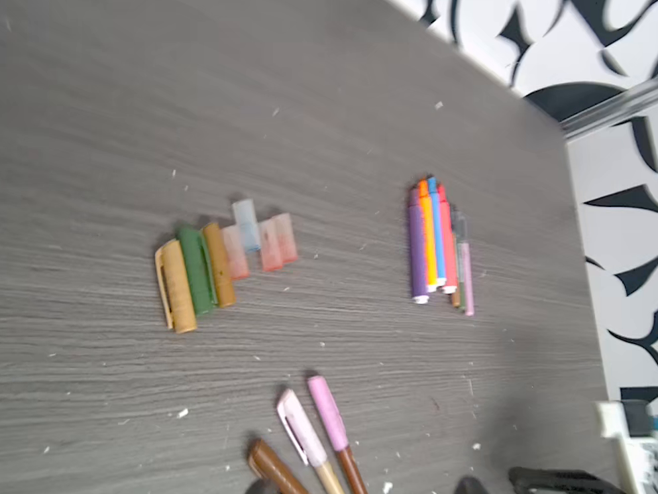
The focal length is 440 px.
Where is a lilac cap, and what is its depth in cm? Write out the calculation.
Position in the image: (326, 404)
Endpoints: (314, 376), (343, 449)
Apparent span = √((343 - 314)² + (449 - 376)²) = 79 px
Physical span ≈ 5.9 cm
Distance from the camera = focal length × physical span / apparent span = 440 × 5.9 / 79 = 32.9 cm
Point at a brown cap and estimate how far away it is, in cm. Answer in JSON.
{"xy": [264, 462], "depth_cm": 30.7}
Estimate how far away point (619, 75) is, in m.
0.785
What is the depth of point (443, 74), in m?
0.607
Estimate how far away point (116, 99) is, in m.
0.306
